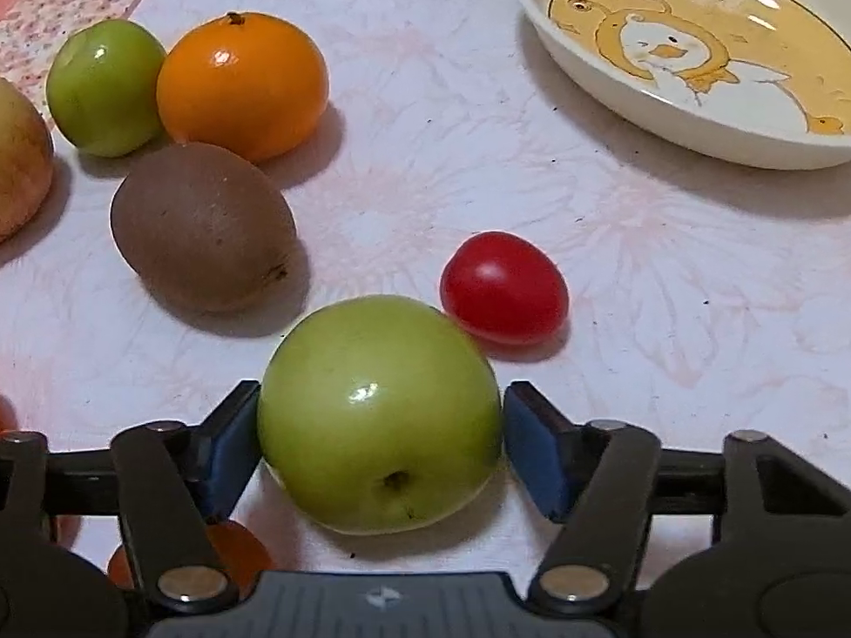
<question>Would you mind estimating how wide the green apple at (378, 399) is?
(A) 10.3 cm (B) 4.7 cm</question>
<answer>B</answer>
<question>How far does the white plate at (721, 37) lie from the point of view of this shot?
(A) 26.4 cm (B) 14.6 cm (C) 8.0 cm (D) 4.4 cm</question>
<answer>A</answer>
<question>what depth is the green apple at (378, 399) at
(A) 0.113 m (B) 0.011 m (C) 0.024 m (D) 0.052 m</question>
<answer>A</answer>
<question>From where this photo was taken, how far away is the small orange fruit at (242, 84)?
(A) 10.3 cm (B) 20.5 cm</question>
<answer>B</answer>
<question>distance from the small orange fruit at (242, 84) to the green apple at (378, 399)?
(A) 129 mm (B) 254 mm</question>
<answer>A</answer>
